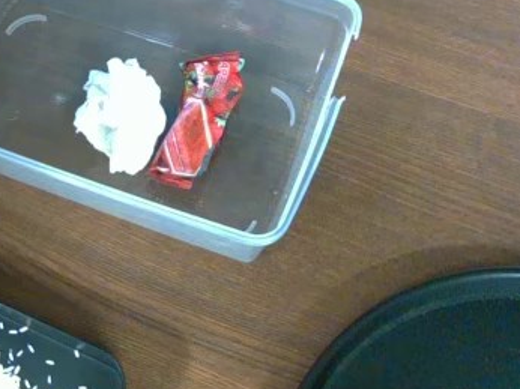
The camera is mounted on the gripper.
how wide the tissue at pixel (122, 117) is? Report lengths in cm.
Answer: 6.9
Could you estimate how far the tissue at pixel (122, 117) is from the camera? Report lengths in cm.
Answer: 37.3
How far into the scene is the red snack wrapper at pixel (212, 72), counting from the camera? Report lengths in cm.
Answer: 39.4
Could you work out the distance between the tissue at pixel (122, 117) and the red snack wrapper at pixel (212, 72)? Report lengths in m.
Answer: 0.084
